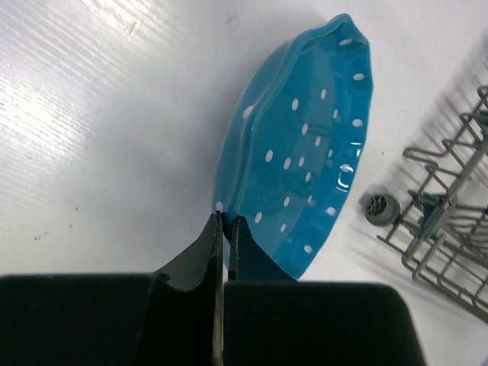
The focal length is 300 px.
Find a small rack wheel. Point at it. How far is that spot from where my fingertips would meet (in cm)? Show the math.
Where the fingertips would meet: pixel (231, 220), depth: about 14.9 cm
Small rack wheel: pixel (382, 207), depth: about 30.4 cm
Forward = object depth - fingertip depth = 30.4 - 14.9 = 15.5 cm
Right of the fingertips: about 14.9 cm
Down from the fingertips: about 0.6 cm
Straight-line distance = sqrt(forward^2 + right^2 + down^2) = sqrt(15.5^2 + 14.9^2 + 0.6^2) = 21.5 cm
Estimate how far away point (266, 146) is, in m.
0.22
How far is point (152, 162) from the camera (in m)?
0.23
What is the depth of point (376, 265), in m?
0.38
